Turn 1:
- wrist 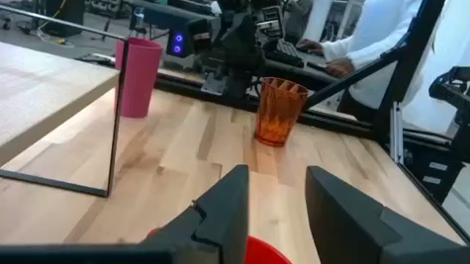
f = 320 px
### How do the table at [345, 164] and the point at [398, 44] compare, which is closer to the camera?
the table at [345, 164]

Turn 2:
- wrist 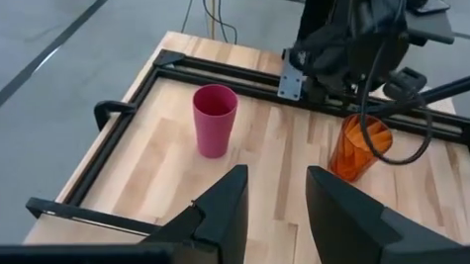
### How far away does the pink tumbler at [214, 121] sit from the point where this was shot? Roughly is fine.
53 cm

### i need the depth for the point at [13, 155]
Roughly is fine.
157 cm

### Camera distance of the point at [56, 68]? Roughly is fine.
200 cm

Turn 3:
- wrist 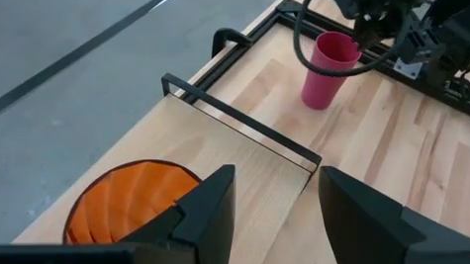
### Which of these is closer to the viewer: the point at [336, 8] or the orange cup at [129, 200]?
the orange cup at [129, 200]

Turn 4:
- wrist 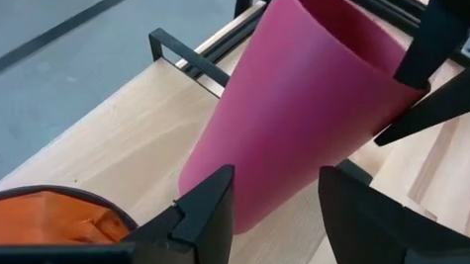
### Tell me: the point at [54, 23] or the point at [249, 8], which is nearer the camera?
the point at [249, 8]

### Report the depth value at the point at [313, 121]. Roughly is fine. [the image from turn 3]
59 cm

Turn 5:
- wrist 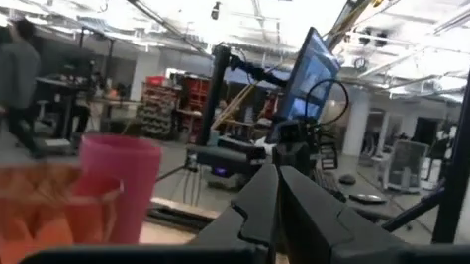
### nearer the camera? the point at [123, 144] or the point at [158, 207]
the point at [123, 144]

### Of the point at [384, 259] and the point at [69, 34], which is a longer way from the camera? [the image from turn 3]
the point at [69, 34]

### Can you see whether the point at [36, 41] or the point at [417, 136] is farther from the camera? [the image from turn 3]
the point at [36, 41]

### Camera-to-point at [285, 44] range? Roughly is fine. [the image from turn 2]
238 cm

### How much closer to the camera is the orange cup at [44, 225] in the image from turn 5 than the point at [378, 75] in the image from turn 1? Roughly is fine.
62 cm

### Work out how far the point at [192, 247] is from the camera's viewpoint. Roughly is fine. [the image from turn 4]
6 cm

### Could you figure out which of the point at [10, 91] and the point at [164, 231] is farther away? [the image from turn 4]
the point at [10, 91]

